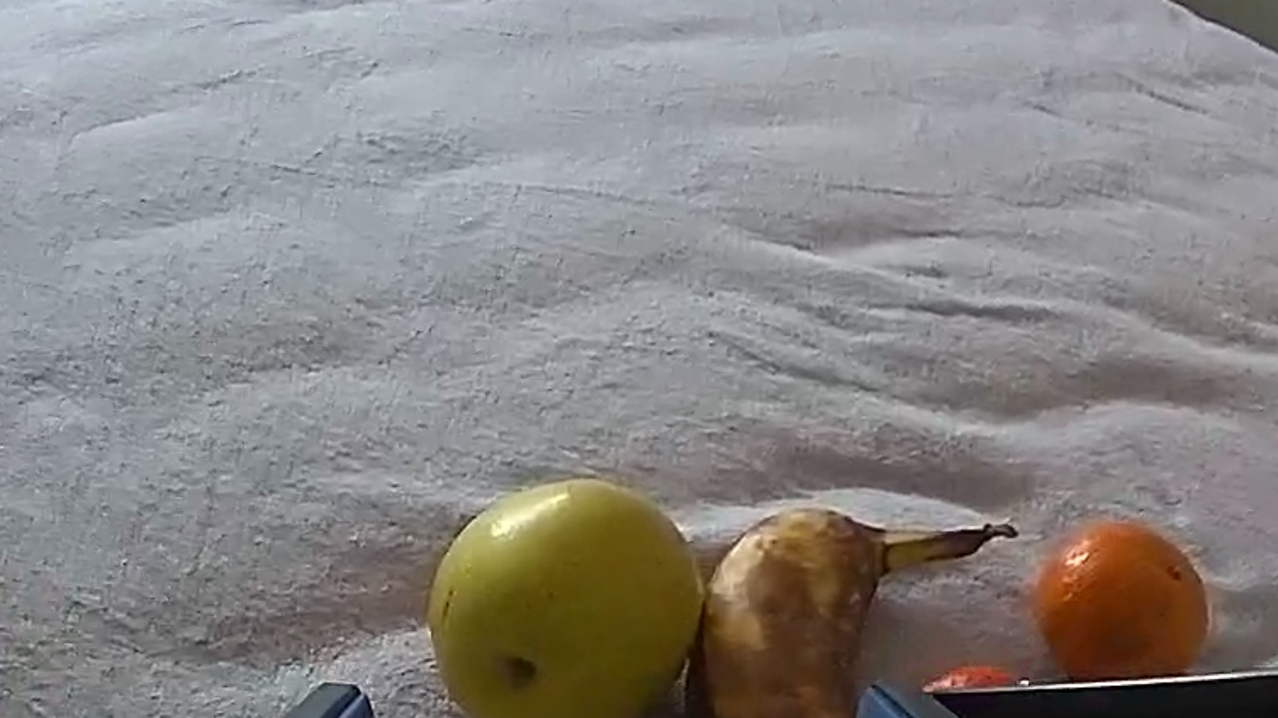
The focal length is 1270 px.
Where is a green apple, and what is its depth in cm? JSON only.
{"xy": [566, 603], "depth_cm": 26.8}
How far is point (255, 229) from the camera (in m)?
0.468
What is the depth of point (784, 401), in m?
0.397
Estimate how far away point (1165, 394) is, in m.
0.426
